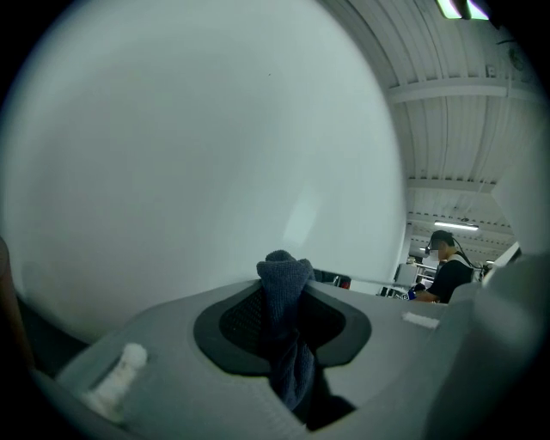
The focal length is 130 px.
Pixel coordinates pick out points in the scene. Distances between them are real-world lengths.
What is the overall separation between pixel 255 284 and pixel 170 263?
0.074m

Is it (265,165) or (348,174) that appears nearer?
(265,165)

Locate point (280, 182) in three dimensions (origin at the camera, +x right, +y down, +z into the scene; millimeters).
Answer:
(6, -41, 145)

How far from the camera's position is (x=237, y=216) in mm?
121

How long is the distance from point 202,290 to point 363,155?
0.447m

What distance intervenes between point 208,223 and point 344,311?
0.117 m

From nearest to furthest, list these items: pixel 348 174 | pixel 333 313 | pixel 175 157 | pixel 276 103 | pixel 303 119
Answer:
pixel 333 313, pixel 175 157, pixel 276 103, pixel 303 119, pixel 348 174

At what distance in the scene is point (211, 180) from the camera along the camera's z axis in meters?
0.102

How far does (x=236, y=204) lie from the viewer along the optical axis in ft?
0.389

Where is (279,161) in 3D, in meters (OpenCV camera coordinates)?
(0.005, -0.065, 0.141)

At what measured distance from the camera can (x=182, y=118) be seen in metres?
0.078

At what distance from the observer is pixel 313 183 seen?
18.0 centimetres

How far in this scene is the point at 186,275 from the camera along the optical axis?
9.7cm

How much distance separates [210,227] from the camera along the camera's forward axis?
0.107 m

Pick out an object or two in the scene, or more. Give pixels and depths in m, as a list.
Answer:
- dark blue cloth [285,332]: 0.085 m

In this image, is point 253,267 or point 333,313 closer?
point 333,313

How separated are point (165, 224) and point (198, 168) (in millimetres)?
52

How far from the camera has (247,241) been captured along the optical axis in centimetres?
13.0
